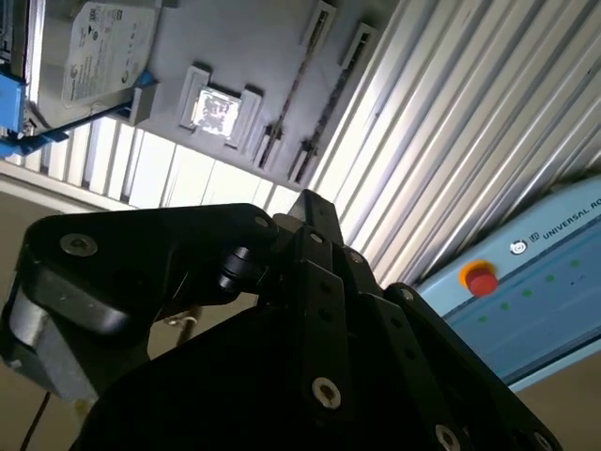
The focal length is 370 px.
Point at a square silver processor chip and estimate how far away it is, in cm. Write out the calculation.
Location: (218, 108)
Opposite edges: (195, 106), (236, 119)
Size in pixels = √((236 − 195)² + (119 − 106)²) = 43 px
Physical size ≈ 3.7 cm
Distance = focal length × physical size / size in pixels = 370 × 3.7 / 43 = 31.8 cm
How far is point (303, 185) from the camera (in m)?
0.368
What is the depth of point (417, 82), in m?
0.330
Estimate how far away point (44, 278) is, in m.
0.065
